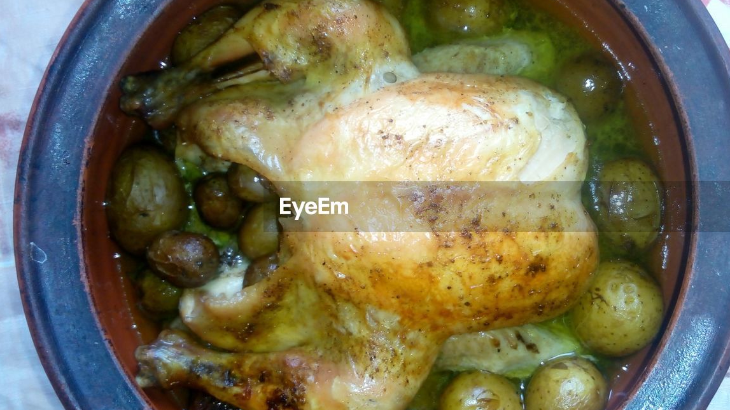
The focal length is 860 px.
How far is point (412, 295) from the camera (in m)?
0.44
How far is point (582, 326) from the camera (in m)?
0.49
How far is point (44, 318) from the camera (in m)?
0.44
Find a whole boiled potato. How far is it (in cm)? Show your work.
Pixel: (144, 198)
Edges: (136, 254), (152, 147)
Size in the image = √((152 − 136)² + (254 − 147)²) = 108 px
Actual size ≈ 6.0 cm
Distance = focal length × actual size / size in the image = 860 × 6.0 / 108 = 47.8 cm
